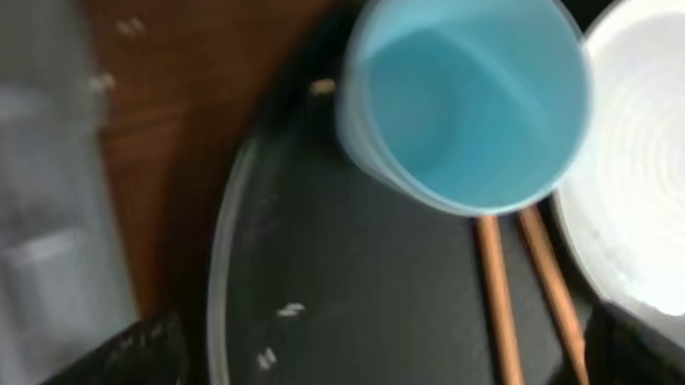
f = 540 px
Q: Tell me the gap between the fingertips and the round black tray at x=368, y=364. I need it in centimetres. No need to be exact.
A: 15 cm
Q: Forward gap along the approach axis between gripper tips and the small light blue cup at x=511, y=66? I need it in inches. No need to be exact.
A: 4 in
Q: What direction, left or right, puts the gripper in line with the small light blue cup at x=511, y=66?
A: right
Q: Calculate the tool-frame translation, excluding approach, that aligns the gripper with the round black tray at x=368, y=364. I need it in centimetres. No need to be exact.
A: left: 1 cm and down: 11 cm
